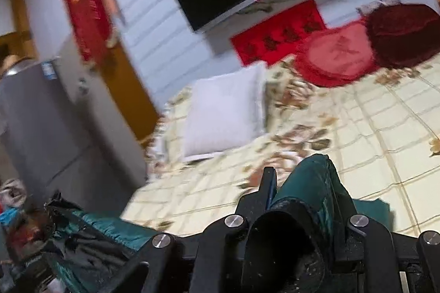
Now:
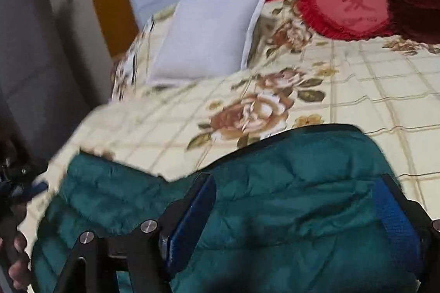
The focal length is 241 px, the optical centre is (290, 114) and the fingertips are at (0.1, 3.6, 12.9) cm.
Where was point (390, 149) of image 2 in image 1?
[380, 169]
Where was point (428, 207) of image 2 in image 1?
[411, 202]
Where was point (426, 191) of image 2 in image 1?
[409, 191]
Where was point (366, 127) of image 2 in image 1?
[362, 158]
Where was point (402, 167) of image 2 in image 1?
[390, 179]
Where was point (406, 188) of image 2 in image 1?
[394, 193]
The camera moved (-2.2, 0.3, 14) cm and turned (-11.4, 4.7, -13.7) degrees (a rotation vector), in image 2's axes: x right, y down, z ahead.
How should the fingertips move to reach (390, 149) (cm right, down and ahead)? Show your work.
Match in image 1: (380, 169)
Lens distortion: small
With the camera's turn undone = (380, 169) rotated by (11.4, -4.7, 13.7) degrees = (347, 136)
Disparity in x = 347 - 390 = -43 px
Pixels from centre = 347 - 290 = 57 px
Depth = (focal length × move right - pixels from centre × move ahead) / disparity = (241 × (-2.2) - 57 × 14) / (-43) = (-530.2 - 798) / (-43) = -1328.2 / (-43) = 30.9 cm
Right of the camera ≈ 13.7 cm
Down from the camera ≈ 4.9 cm
From the fingertips = (right, down, depth) - fingertips = (13.7, 4.9, 30.9) - (0.1, 3.6, 12.9) = (13.6, 1.3, 18.0) cm
Between the fingers? no
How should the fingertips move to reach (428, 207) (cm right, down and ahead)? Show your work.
Match in image 1: (411, 202)
Lens distortion: too large to triangulate
Depth by eye ≈ 22.1 cm
Right of the camera ≈ 15.4 cm
Down from the camera ≈ 10.4 cm
From the fingertips = (right, down, depth) - fingertips = (15.4, 10.4, 22.1) - (0.1, 3.6, 12.9) = (15.3, 6.8, 9.2) cm
Between the fingers? no
